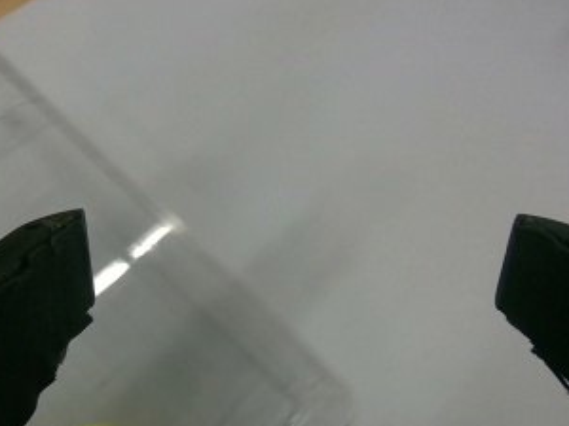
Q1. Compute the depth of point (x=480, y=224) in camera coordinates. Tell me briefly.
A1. About 26.4 cm from the camera.

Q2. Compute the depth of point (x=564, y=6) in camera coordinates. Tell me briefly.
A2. About 35.6 cm from the camera.

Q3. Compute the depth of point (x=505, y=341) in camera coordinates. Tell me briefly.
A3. About 23.8 cm from the camera.

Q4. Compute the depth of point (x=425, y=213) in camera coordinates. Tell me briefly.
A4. About 26.1 cm from the camera.

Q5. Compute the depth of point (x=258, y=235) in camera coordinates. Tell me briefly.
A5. About 23.9 cm from the camera.

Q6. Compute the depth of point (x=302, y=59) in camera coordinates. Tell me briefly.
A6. About 29.4 cm from the camera.

